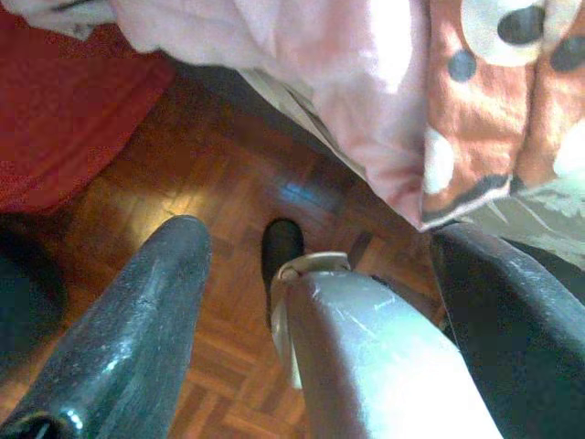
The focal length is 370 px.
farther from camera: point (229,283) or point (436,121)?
point (229,283)

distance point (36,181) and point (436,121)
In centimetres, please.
around 45.2 cm

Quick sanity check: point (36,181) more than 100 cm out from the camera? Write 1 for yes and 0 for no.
0

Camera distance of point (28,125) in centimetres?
around 35.7 cm

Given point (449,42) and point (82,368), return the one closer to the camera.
point (82,368)

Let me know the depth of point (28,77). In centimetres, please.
around 32.7 cm

